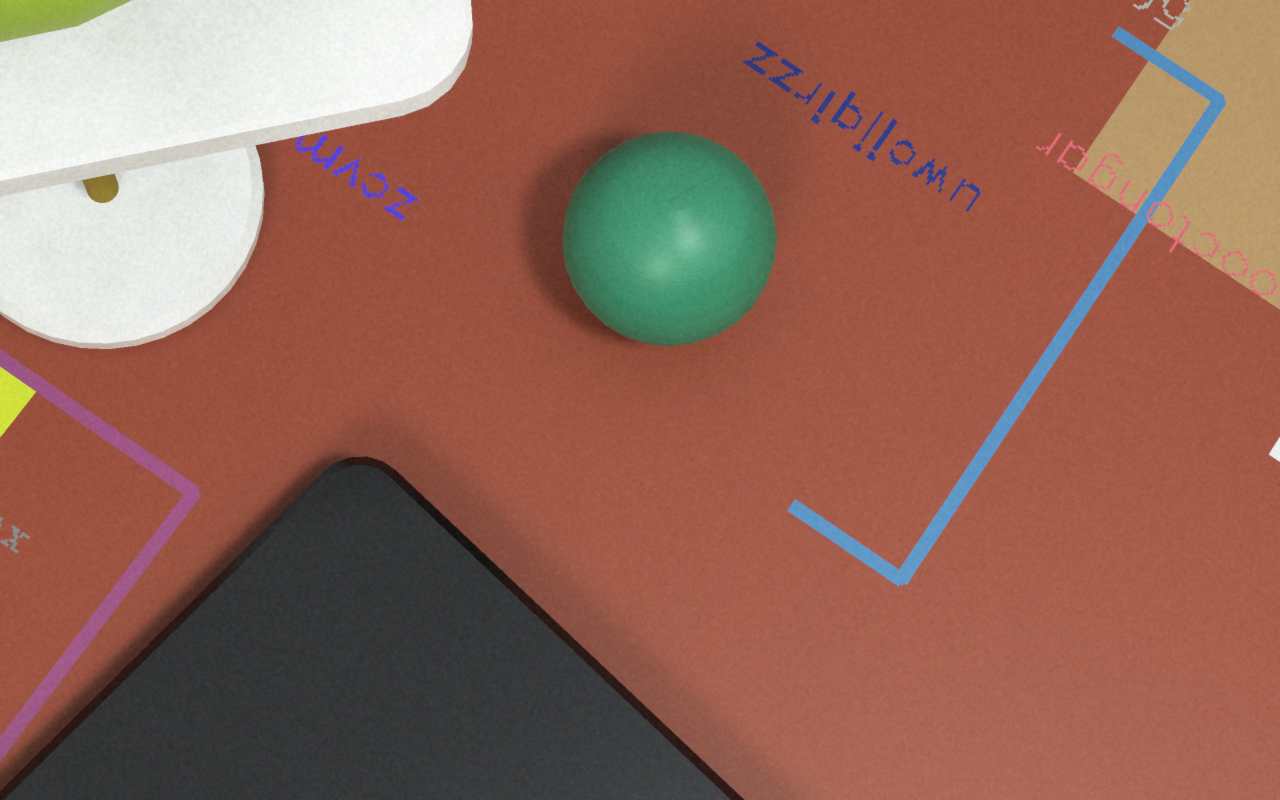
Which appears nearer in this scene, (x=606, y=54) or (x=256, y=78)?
(x=256, y=78)

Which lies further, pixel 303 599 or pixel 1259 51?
pixel 1259 51

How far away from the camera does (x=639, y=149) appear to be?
46.8cm

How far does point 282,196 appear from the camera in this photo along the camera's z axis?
0.496m

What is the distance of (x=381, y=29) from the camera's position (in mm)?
360

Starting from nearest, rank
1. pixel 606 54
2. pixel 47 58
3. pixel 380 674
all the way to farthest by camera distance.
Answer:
1. pixel 47 58
2. pixel 380 674
3. pixel 606 54

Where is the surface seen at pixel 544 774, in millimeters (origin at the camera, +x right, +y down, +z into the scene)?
(-17, 67, 460)

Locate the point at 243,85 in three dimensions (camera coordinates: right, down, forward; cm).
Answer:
(-5.5, -4.4, 35.7)

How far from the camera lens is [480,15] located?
1.668 feet

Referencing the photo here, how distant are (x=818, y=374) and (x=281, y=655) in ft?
0.380

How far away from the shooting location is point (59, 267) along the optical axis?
0.481m

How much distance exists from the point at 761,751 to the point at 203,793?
0.335ft

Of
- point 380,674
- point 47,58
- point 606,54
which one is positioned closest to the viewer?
point 47,58

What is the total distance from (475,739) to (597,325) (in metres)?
0.085

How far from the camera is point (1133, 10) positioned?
0.519 m

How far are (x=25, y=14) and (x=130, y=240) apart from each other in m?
0.165

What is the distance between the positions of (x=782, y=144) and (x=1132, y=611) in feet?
0.371

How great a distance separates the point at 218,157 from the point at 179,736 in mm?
110

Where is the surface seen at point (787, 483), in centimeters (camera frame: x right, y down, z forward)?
(2.8, 1.6, 48.9)

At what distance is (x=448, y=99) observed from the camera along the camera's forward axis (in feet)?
1.652

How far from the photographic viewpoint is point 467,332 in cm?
49.2

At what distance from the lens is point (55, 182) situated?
35.7 cm

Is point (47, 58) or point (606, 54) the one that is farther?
point (606, 54)
